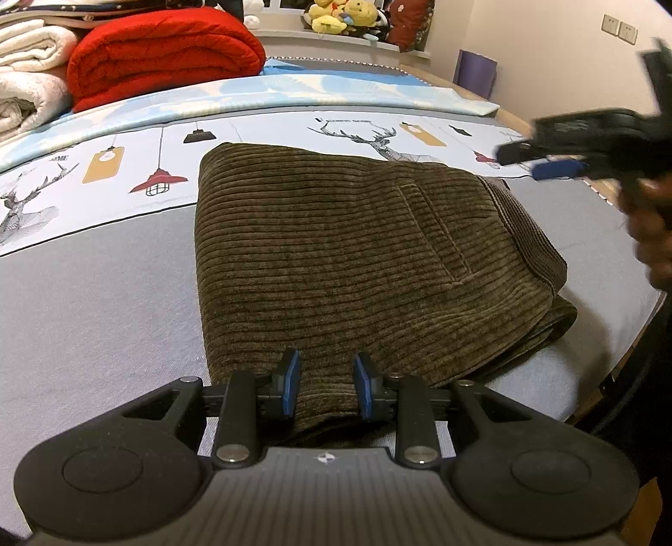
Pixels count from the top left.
Please determine how far apart the bed near (101, 305) and the point at (528, 204) are. Answer in a sentence. Answer: Taking depth into account, the bed near (101, 305) and the point at (528, 204) are 56.3 cm apart.
Under 300 cm from the camera, the point at (372, 49)? Answer: Yes.
How far would I have to move to get from the point at (402, 86) to the point at (172, 184) in a straight line? Answer in a sentence. Answer: Going straight from the point at (402, 86) to the point at (172, 184) covers 87.7 cm.
Which is at less depth: the point at (120, 196) or the bed near (101, 305)? Answer in a sentence. Answer: For the point at (120, 196) versus the bed near (101, 305), closer to the camera is the bed near (101, 305).
